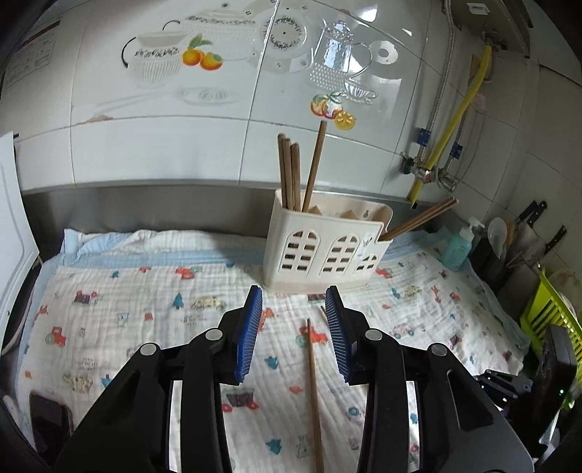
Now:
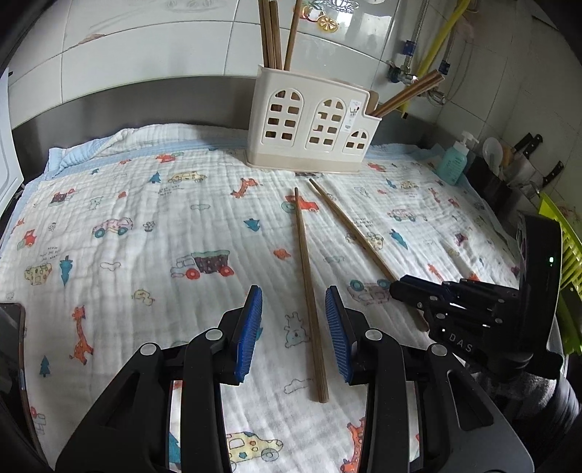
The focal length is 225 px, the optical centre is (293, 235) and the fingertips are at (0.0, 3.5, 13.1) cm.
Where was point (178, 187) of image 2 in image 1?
[202, 317]
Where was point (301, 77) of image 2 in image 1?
[318, 218]
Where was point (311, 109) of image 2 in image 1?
[326, 245]
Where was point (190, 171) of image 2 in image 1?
[210, 296]
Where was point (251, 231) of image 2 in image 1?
[271, 369]
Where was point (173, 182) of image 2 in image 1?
[196, 310]
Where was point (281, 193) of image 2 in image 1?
[295, 325]
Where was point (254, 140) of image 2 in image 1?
[270, 268]
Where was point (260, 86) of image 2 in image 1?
[278, 222]
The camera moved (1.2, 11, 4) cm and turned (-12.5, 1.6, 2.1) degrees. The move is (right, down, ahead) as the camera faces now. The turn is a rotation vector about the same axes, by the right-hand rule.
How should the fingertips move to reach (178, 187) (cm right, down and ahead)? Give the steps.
Match in image 1: (202, 317)
Lens distortion: too large to triangulate
Estimated depth ≈ 24.1 cm
Right of the camera ≈ -13.9 cm
Down from the camera ≈ -5.8 cm
Offset = (right, down, depth) - fingertips = (-13.9, -5.8, 24.1) - (0.0, 3.5, 13.1) = (-13.9, -9.3, 11.0) cm
Between the fingers? no
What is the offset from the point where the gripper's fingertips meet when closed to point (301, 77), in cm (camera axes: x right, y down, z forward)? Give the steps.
Match in image 1: (318, 218)
Lens distortion: too large to triangulate
Estimated depth ≈ 22.1 cm
Right of the camera ≈ 0.9 cm
Down from the camera ≈ -18.9 cm
Offset = (right, down, depth) - fingertips = (0.9, -18.9, 22.1) - (0.0, 3.5, 13.1) = (0.9, -22.4, 9.0) cm
Between the fingers? no
